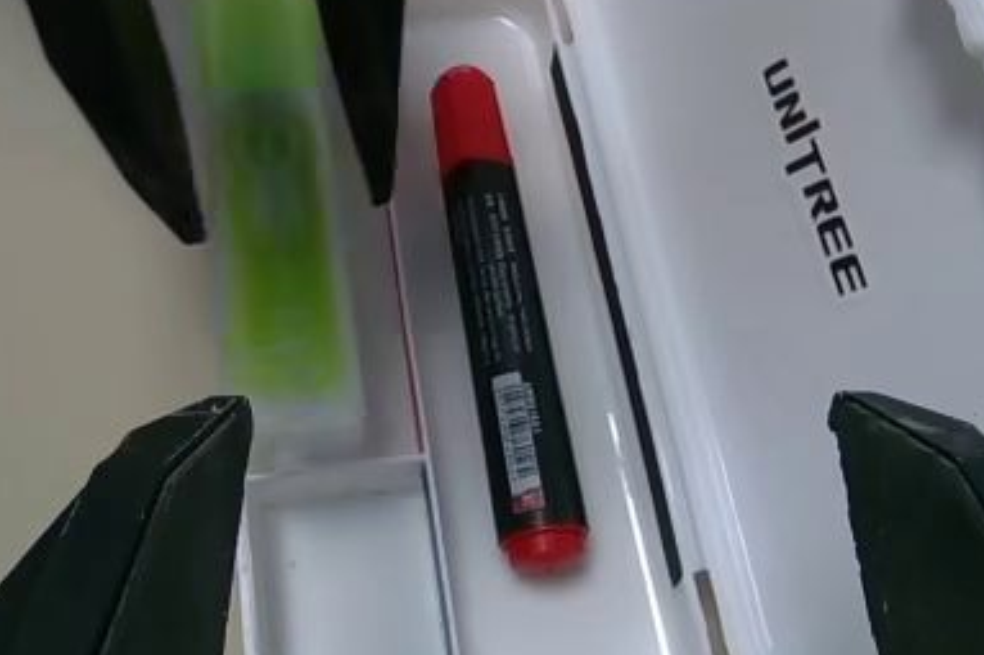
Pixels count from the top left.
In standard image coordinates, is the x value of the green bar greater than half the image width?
No.
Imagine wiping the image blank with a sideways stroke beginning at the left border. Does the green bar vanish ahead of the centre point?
Yes.
